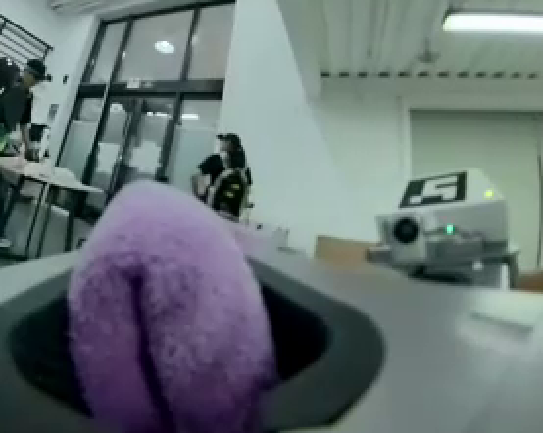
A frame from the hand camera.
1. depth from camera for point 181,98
Around 420.9cm.
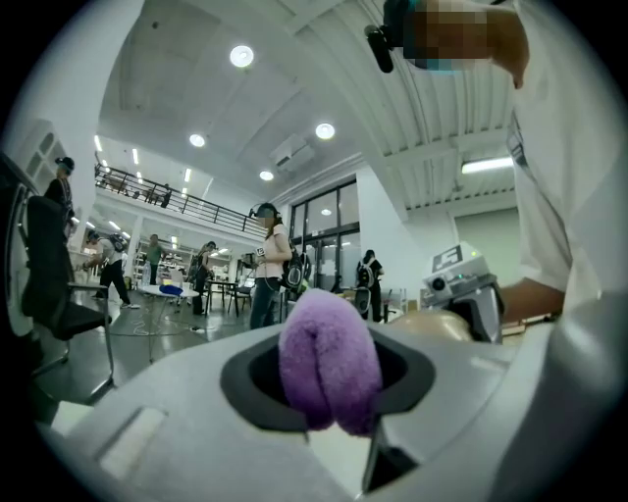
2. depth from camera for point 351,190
Around 473.7cm.
